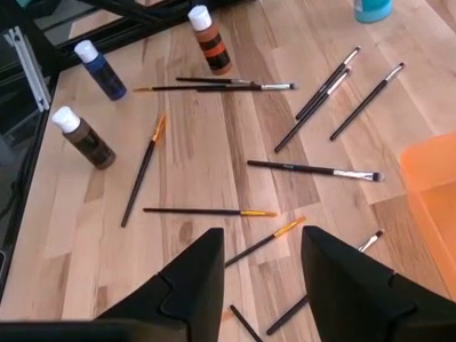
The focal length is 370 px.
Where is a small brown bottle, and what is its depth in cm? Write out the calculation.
Location: (80, 134)
Edges: (57, 110), (110, 164)
Size in the image = √((110 - 57)² + (164 - 110)²) = 76 px
True size ≈ 10.1 cm
Depth = focal length × true size / size in the image = 370 × 10.1 / 76 = 49.2 cm
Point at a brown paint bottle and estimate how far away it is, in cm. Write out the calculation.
Location: (205, 26)
Edges: (196, 6), (223, 73)
Size in the image = √((223 - 196)² + (73 - 6)²) = 72 px
True size ≈ 10.3 cm
Depth = focal length × true size / size in the image = 370 × 10.3 / 72 = 52.9 cm
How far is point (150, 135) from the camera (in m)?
0.53
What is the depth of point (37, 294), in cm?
43.8
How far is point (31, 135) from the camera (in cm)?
68.7
